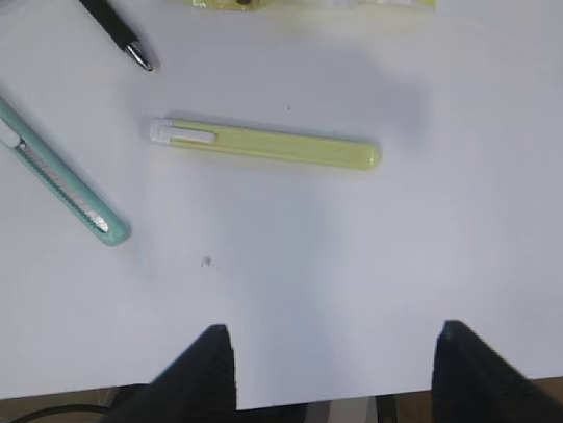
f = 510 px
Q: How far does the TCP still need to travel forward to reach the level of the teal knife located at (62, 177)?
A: Around 190 millimeters to go.
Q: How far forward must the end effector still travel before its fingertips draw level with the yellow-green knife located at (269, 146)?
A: 181 millimeters along the approach axis.
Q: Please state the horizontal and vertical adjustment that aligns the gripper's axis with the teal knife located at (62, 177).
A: You'd move 152 millimeters left and 23 millimeters down.
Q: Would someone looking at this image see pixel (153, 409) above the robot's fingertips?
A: No.
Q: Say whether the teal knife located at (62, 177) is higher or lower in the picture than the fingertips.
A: In the picture, the teal knife located at (62, 177) appears higher than the fingertips.
